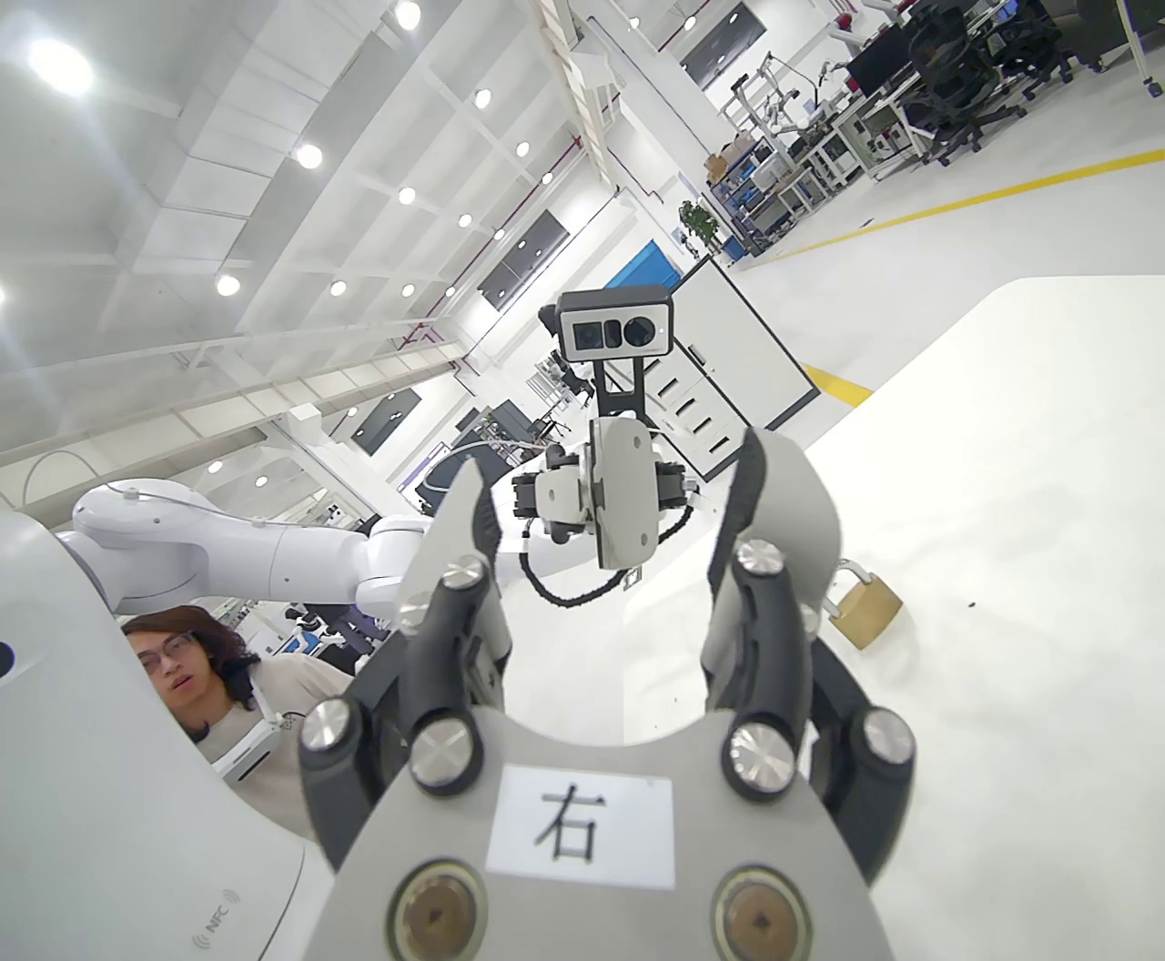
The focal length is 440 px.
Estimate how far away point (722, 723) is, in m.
0.062
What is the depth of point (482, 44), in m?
3.465
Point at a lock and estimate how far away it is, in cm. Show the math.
Pixel: (865, 612)
Edge pixels: (833, 624), (879, 578)
Span in pixels = √((879 − 833)² + (624 − 578)²) = 65 px
Real span ≈ 4.2 cm
Depth = focal length × real span / span in pixels = 440 × 4.2 / 65 = 28.4 cm
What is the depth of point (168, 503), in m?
0.440
